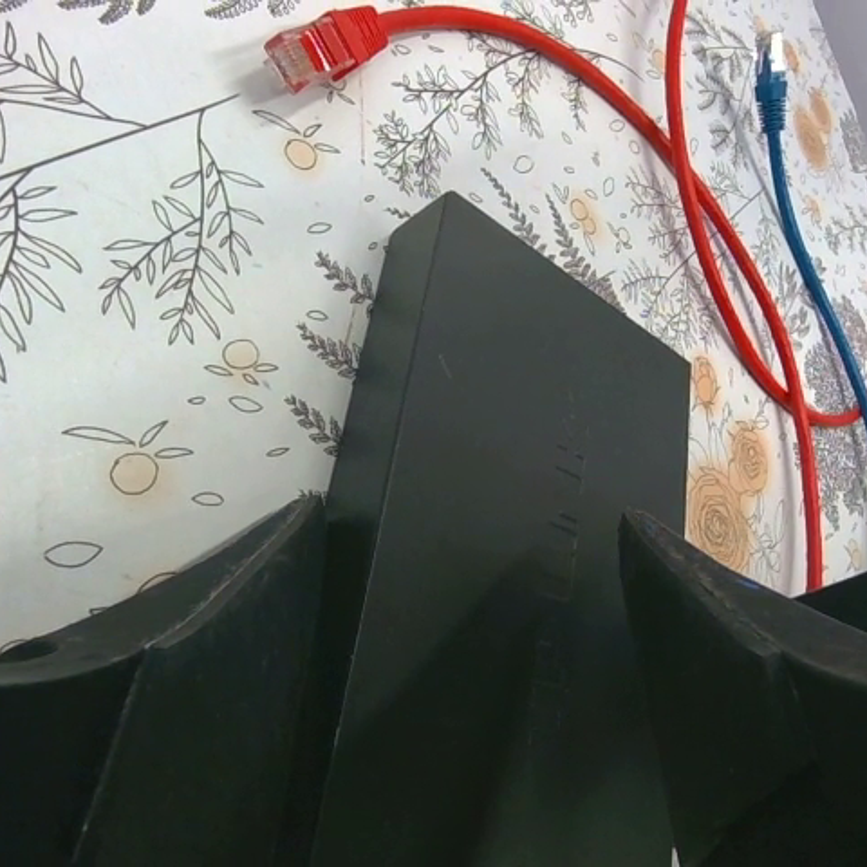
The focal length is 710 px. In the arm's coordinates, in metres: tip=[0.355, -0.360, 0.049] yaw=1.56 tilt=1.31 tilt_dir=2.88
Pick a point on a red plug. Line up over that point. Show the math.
Red plug: pixel (322, 49)
Going straight down, the gripper lands at: (476, 525)
Gap right in the picture ≈ -0.046 m
Gap up in the picture ≈ 0.098 m
Picture right, in the arm's axes = (cos(yaw), sin(yaw)) = (cos(1.56), sin(1.56)) = (0.011, 1.000)
Picture up, in the arm's axes = (-sin(yaw), cos(yaw)) = (-1.000, 0.011)
Move = gap right * picture right + gap up * picture up = -0.046 * (0.011, 1.000) + 0.098 * (-1.000, 0.011) = (-0.099, -0.045) m
Target = tip + move = (0.355, -0.360) + (-0.099, -0.045) = (0.256, -0.405) m
Distance to move = sqrt((-0.099)^2 + (-0.045)^2) = 0.109 m
Lined up to begin with (within 0.02 m)? 0.109 >= 0.02, so no
